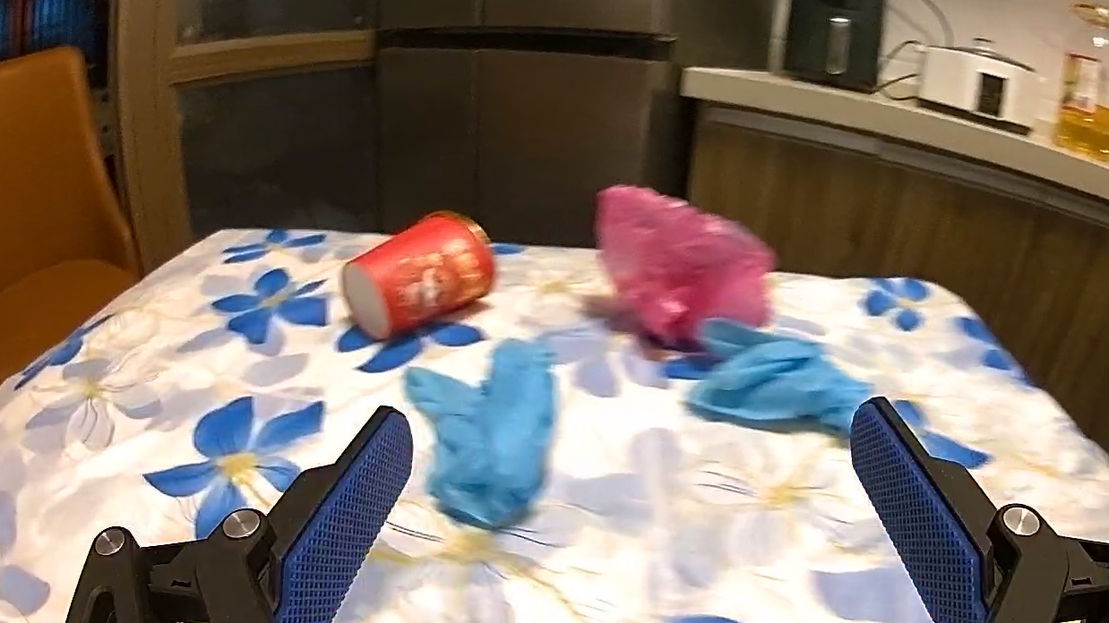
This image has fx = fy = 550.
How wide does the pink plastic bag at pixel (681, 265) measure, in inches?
4.0 in

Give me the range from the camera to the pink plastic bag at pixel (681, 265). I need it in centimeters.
32.9 cm

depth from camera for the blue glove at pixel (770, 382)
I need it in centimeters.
27.2 cm

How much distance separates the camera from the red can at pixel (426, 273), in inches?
12.4 in

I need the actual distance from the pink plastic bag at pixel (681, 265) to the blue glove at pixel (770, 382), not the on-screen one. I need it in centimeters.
9.3 cm

